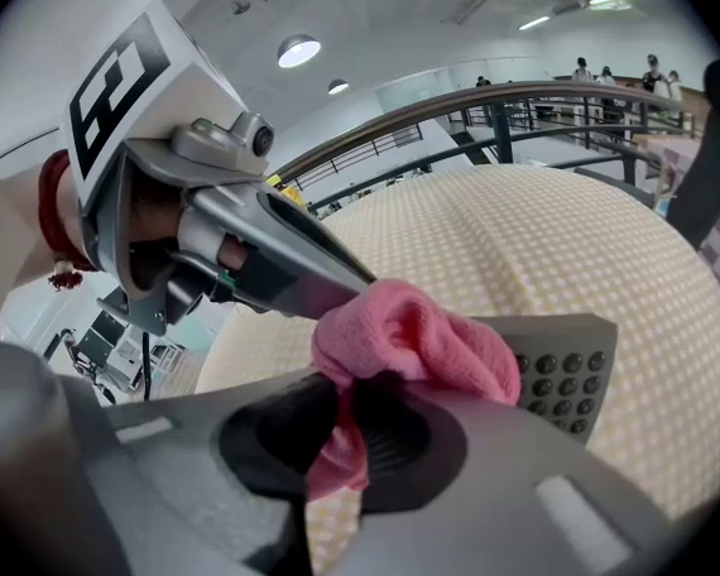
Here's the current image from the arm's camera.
Which object has the greater depth, pixel column 366, row 241 or pixel column 366, row 154? pixel column 366, row 154
Work out how far pixel column 306, row 346 is from the camera's viewpoint. In inches, please. 11.7
dist pixel column 306, row 346 to pixel column 457, row 287? In inches, please. 9.5
